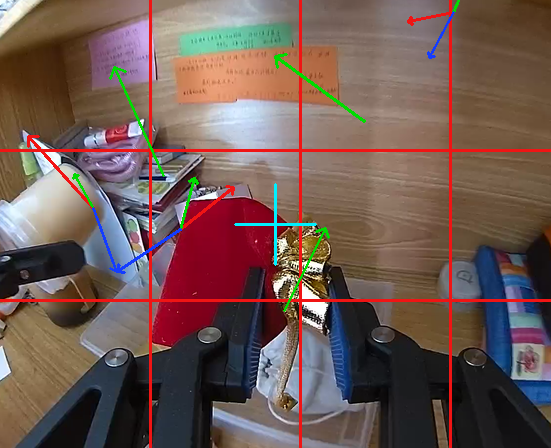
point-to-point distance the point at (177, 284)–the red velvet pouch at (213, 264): 0.02 metres
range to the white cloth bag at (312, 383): 0.23 metres
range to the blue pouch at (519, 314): 0.22 metres
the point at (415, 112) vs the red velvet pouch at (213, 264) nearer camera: the red velvet pouch at (213, 264)
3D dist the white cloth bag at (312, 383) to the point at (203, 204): 0.18 metres
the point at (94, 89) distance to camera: 0.40 metres
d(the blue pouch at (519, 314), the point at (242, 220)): 0.28 metres
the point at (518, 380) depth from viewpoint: 0.17 metres
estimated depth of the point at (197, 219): 0.14 metres
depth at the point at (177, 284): 0.13 metres
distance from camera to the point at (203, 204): 0.14 metres
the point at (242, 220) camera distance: 0.13 metres
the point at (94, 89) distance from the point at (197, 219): 0.43 metres
